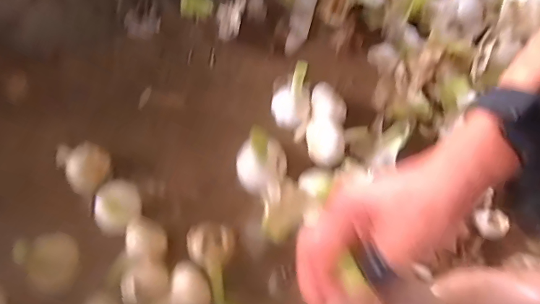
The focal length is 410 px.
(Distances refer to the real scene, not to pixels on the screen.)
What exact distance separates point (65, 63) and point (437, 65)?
1.395 ft

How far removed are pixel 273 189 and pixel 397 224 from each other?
185 millimetres

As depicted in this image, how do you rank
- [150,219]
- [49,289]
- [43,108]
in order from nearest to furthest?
[49,289], [150,219], [43,108]

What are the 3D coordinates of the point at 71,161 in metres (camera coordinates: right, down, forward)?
(-0.194, 0.010, 0.400)

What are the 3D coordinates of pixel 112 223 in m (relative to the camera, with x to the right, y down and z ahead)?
(-0.150, 0.068, 0.393)

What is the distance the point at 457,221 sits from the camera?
236mm

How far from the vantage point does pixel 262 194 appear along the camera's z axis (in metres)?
0.42

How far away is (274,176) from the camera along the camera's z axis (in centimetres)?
41.5

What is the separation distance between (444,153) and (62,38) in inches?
17.21

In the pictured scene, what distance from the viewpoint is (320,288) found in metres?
0.28

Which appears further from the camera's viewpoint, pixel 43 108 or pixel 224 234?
pixel 43 108

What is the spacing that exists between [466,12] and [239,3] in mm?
253

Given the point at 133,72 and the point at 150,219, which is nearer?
the point at 150,219

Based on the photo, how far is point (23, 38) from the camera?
0.47 m

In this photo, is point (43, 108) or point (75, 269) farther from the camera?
point (43, 108)

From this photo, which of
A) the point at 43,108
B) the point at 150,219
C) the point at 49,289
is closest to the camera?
the point at 49,289

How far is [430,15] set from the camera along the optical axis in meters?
0.46

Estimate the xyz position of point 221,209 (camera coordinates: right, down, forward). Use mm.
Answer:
(-52, 61, 437)

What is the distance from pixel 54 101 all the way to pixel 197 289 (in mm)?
270

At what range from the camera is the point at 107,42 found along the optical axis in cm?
48.4

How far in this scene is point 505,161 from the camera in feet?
0.78

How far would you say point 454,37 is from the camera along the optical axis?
1.522 feet

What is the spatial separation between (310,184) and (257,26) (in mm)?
209
